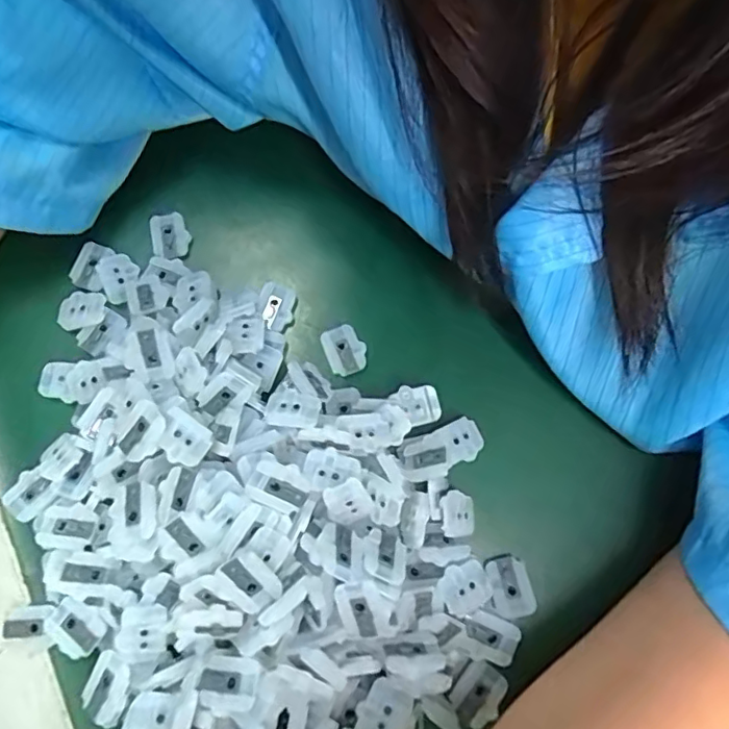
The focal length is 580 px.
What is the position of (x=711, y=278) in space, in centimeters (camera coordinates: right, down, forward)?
(11.2, -2.8, 19.1)

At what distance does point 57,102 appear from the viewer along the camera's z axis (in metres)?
0.22

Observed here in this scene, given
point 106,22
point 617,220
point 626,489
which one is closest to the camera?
point 617,220

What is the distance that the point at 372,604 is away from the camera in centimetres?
20.0

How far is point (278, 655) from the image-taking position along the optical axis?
0.646 ft

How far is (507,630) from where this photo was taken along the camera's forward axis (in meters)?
0.23

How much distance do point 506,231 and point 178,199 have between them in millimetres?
157

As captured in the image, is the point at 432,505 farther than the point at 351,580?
Yes

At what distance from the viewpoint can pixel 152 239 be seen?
267mm

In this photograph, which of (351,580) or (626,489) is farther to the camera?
(626,489)

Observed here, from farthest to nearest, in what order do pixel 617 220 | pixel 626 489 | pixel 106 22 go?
pixel 626 489 → pixel 106 22 → pixel 617 220

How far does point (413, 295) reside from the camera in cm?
27.0

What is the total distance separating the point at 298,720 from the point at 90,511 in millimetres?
112

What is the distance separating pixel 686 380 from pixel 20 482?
0.856 ft

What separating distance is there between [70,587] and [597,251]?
9.00 inches

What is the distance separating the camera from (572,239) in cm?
19.9

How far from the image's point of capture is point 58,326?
0.837ft

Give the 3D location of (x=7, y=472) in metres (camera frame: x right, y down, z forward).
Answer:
(-0.151, 0.046, 0.242)

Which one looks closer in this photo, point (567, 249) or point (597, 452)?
point (567, 249)

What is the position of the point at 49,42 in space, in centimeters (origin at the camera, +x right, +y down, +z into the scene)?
(-11.8, -12.0, 21.0)

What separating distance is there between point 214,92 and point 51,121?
0.07m

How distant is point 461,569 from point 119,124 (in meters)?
0.23

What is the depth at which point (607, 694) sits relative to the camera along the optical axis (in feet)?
0.59
